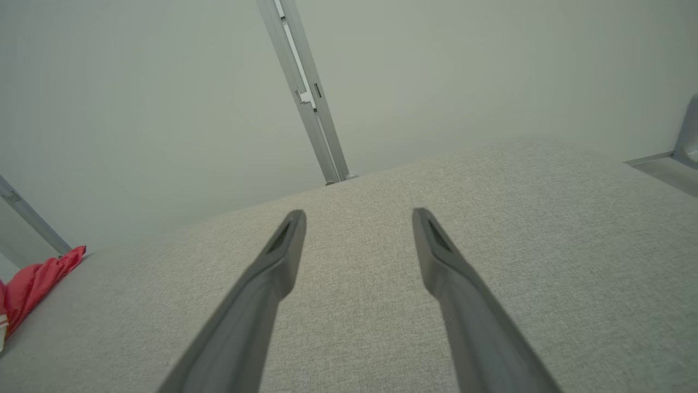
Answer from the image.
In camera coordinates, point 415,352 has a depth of 20.0 cm.
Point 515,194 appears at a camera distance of 31.9 cm.
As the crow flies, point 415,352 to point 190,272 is 30.7 cm.
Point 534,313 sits 19.9 cm from the camera.
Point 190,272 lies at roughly 35.9 cm from the camera.
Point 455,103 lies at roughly 68.6 cm from the camera.
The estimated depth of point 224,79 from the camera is 65.9 cm.
